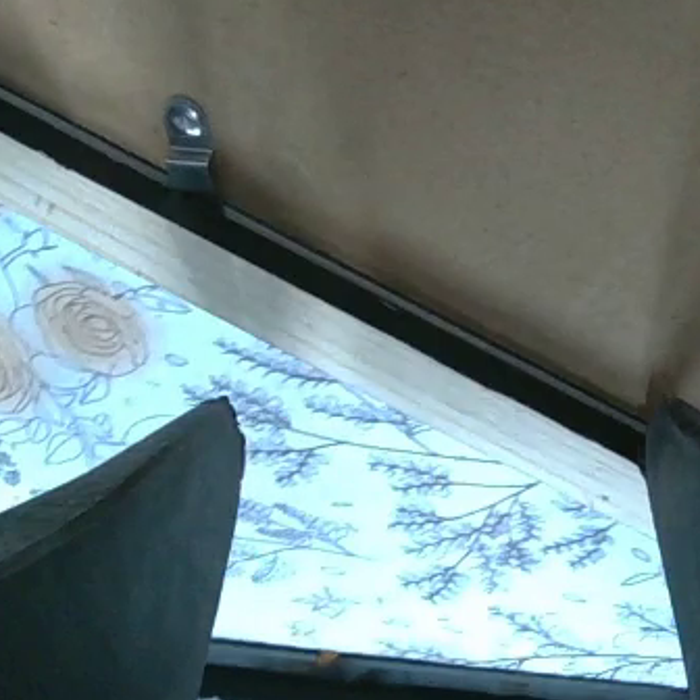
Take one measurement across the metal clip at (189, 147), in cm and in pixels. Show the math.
True span ≈ 1.6 cm
Opposite edges: (189, 96), (189, 190)
Span in pixels = 190 - 96 = 94 px
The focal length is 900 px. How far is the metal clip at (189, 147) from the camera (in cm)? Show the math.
Depth = focal length * true span / span in pixels = 900 * 1.6 / 94 = 15.3 cm
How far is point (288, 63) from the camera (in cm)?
13.3
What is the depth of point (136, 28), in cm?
13.5
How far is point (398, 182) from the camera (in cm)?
14.0
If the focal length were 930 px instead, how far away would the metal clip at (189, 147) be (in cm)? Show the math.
Depth = focal length * true span / span in pixels = 930 * 1.6 / 94 = 15.8 cm
